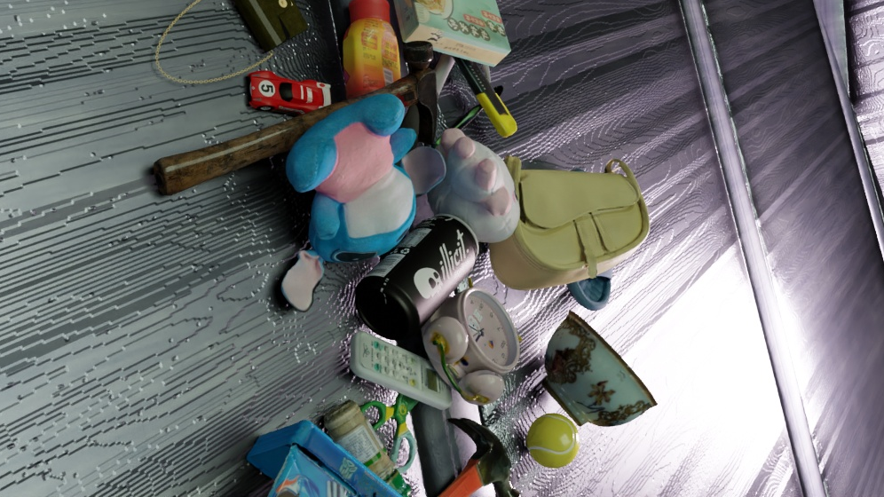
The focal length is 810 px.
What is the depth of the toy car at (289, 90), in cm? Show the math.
Opposite edges: (248, 87), (331, 100)
Actual span ≈ 8.7 cm
Span in the image = √((331 - 248)² + (100 - 87)²) = 84 px
Distance = focal length · actual span / span in the image = 810 · 8.7 / 84 = 83.9 cm
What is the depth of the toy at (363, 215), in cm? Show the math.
Opposite edges: (280, 281), (444, 163)
Actual span ≈ 20.0 cm
Span in the image = √((444 - 280)² + (281 - 163)²) = 202 px
Distance = focal length · actual span / span in the image = 810 · 20.0 / 202 = 80.2 cm
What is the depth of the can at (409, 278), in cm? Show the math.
Opposite edges: (465, 224), (369, 328)
Actual span ≈ 15.4 cm
Span in the image = √((465 - 369)² + (328 - 224)²) = 142 px
Distance = focal length · actual span / span in the image = 810 · 15.4 / 142 = 87.8 cm
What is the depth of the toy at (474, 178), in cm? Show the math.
Opposite edges: (478, 142), (478, 241)
Actual span ≈ 11.5 cm
Span in the image = 241 - 142 = 99 px
Distance = focal length · actual span / span in the image = 810 · 11.5 / 99 = 94.1 cm
